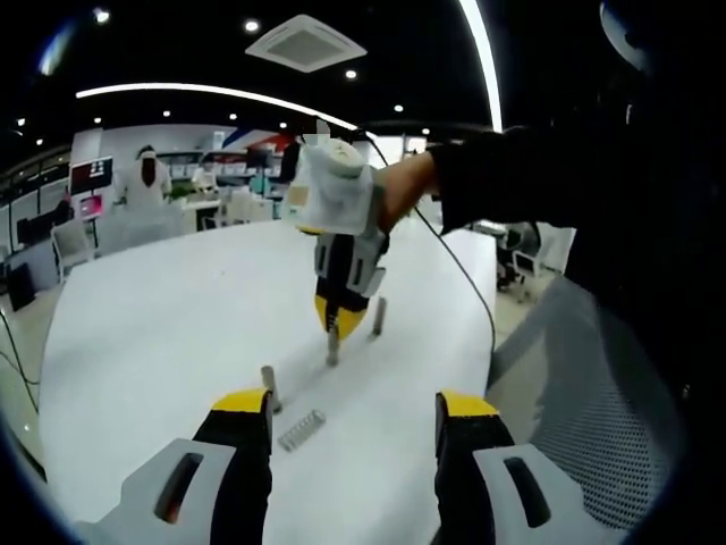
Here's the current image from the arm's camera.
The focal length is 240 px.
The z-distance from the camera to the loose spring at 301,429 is 0.20 m.
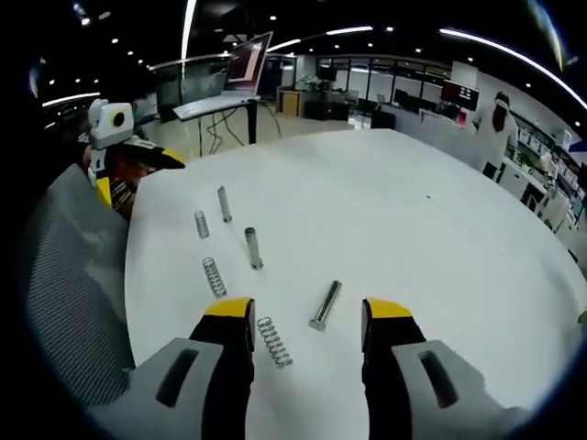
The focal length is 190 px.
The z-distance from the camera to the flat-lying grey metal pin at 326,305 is 0.19 m.
